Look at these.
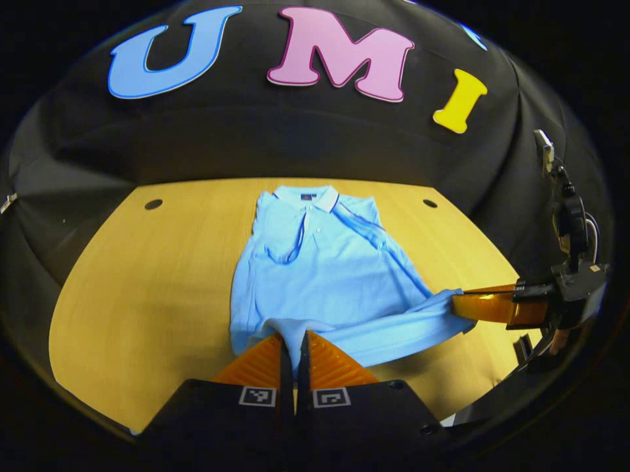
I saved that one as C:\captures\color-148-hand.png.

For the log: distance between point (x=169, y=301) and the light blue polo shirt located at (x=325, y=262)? Approx. 10.6 inches.
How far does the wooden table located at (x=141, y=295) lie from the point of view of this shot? Approx. 9.5 inches.
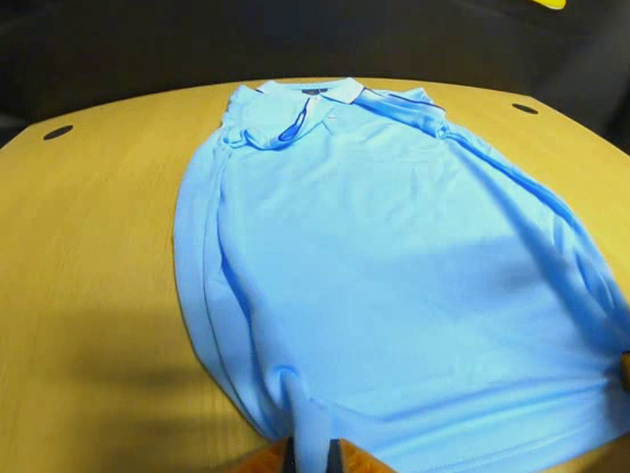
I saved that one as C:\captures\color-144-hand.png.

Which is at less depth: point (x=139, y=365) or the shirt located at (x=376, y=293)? Point (x=139, y=365).
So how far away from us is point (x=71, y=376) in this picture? Approx. 6.0 inches.
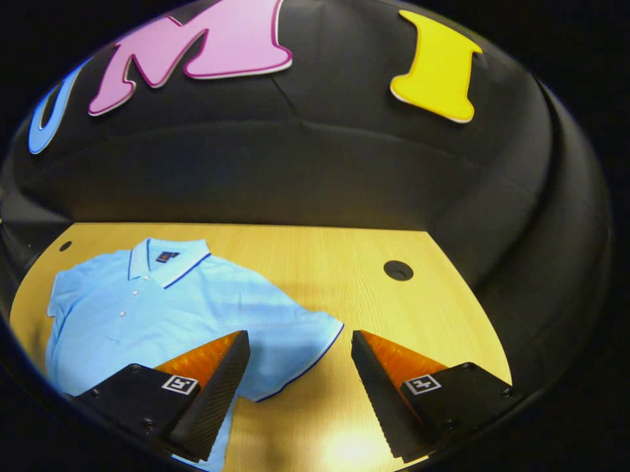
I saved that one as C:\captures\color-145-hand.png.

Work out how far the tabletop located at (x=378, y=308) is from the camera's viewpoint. Approx. 10.6 inches.
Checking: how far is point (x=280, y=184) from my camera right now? Approx. 13.5 inches.
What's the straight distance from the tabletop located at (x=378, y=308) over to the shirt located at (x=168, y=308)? Approx. 11.7 inches.
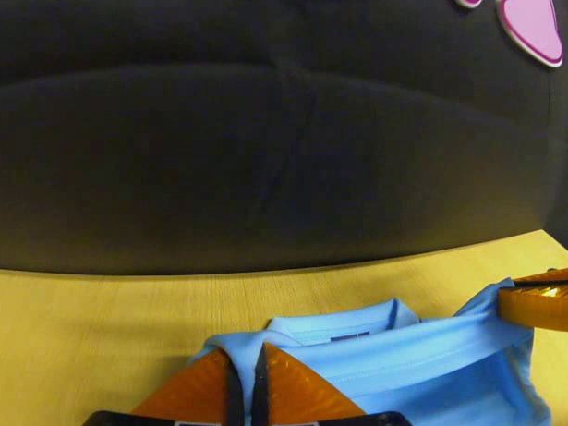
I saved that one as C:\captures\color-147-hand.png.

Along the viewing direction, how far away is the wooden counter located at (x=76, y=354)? Approx. 7.6 inches.
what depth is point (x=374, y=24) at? Approx. 4.8 inches.
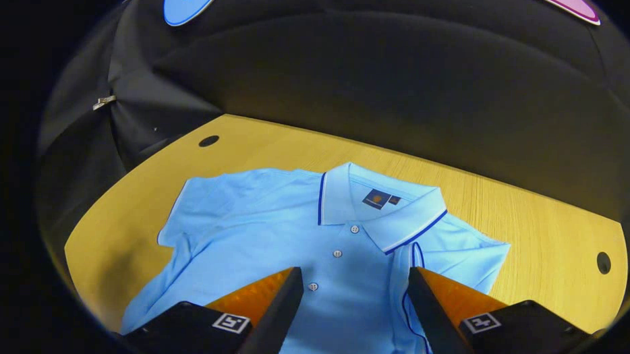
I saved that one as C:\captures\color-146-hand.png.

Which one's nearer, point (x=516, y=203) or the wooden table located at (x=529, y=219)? The wooden table located at (x=529, y=219).
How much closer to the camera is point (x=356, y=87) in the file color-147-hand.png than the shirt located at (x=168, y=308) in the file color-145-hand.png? 2.6 inches.
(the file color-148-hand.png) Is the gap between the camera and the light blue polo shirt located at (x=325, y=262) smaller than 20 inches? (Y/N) Y.
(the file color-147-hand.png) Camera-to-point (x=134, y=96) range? Approx. 5.2 inches.
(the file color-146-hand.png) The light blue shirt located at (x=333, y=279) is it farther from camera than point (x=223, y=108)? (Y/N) N.
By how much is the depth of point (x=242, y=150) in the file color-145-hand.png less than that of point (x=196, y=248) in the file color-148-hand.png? 2.3 inches.
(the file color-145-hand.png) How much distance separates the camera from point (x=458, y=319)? Approx. 9.6 inches.
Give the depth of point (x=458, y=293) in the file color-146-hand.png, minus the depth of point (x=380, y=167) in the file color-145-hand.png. -9.5 inches.
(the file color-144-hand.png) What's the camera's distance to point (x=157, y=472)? Approx. 4.6 inches.
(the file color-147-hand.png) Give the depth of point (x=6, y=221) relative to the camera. Approx. 6.8 inches.
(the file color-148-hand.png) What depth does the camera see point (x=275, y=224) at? Approx. 16.2 inches.
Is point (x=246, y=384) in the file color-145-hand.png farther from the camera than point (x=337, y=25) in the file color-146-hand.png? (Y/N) N.
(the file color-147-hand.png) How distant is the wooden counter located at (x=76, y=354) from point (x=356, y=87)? Approx. 13.1 inches.
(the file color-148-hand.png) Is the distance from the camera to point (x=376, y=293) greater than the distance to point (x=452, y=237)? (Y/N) N.
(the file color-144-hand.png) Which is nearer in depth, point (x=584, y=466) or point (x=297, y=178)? Point (x=584, y=466).
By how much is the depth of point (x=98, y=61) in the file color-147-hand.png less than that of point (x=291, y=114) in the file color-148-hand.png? 12.1 inches.
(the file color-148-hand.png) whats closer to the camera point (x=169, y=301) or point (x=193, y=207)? Point (x=169, y=301).
